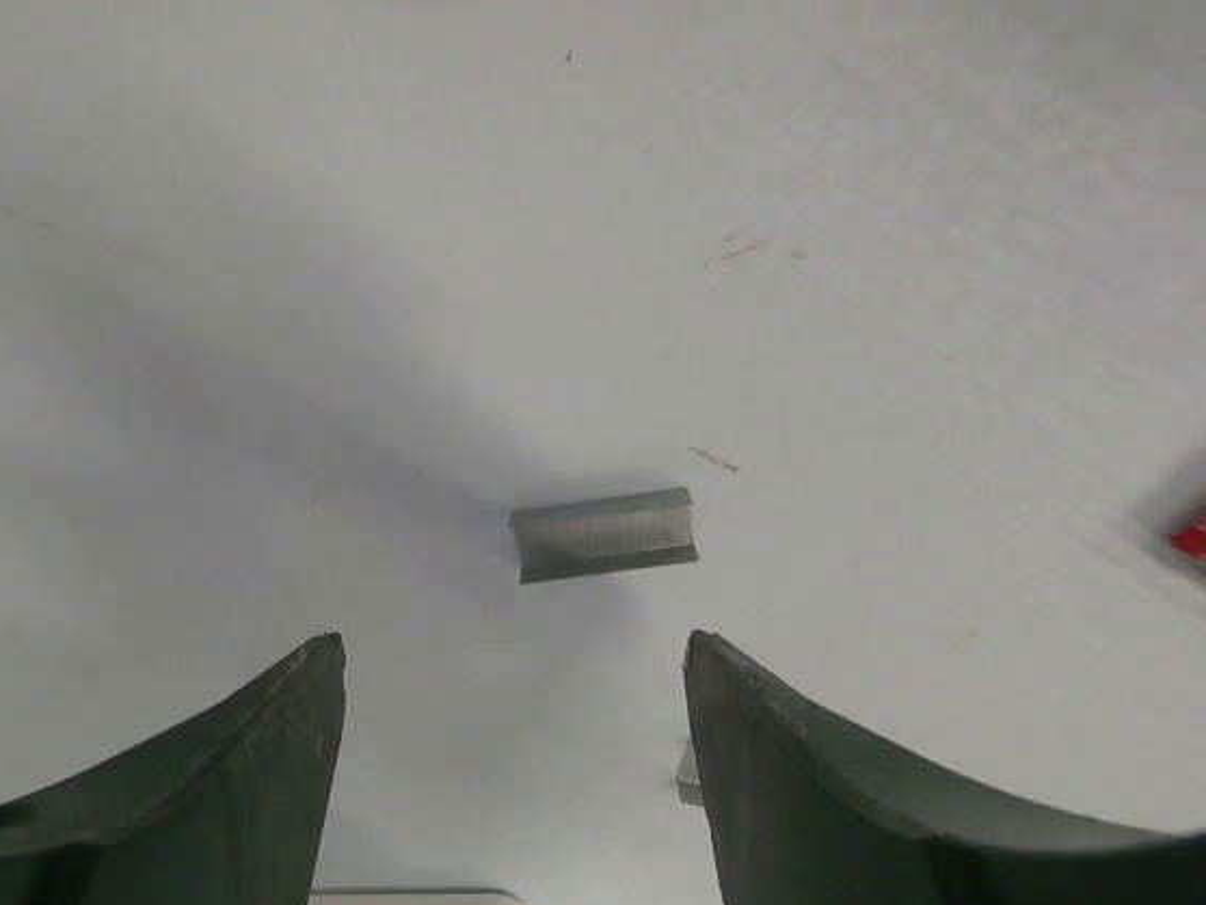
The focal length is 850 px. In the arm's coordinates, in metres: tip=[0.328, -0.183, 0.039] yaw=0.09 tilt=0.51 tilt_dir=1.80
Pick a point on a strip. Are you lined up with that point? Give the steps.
Strip: pixel (606, 534)
Where the gripper would land: (523, 556)
Gap right in the image ≈ 0.017 m
Gap up in the image ≈ 0.006 m
Image right, in the arm's axes = (cos(yaw), sin(yaw)) = (cos(0.09), sin(0.09)) = (0.996, 0.090)
Image up, in the arm's axes = (-sin(yaw), cos(yaw)) = (-0.090, 0.996)
Move = gap right × image right + gap up × image up = 0.017 × (0.996, 0.090) + 0.006 × (-0.090, 0.996) = (0.016, 0.008) m
New position = tip + move = (0.328, -0.183) + (0.016, 0.008) = (0.344, -0.175) m
Distance to move = √(0.016² + 0.008²) = 0.018 m
Lined up (within 0.02 m)? 0.018 < 0.02, so yes
